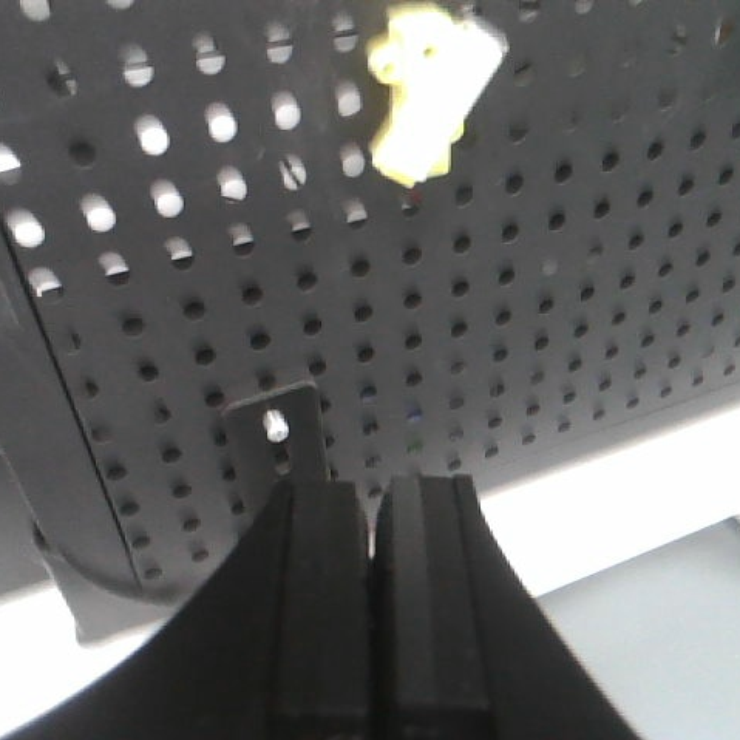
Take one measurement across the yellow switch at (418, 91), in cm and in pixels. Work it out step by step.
Physical size ~ 2.6 cm
Edges: (368, 67), (467, 115)
Apparent size = sqrt((467 - 368)**2 + (115 - 67)**2) = 110 px
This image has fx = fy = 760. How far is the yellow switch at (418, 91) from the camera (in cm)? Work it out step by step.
Distance from the camera = focal length * physical size / apparent size = 760 * 2.6 / 110 = 18.0 cm
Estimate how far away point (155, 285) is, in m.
0.194
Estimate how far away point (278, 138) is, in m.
0.185
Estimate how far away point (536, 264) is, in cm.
23.7
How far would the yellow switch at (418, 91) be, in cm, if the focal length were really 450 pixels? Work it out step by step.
Distance from the camera = focal length * physical size / apparent size = 450 * 2.6 / 110 = 10.6 cm
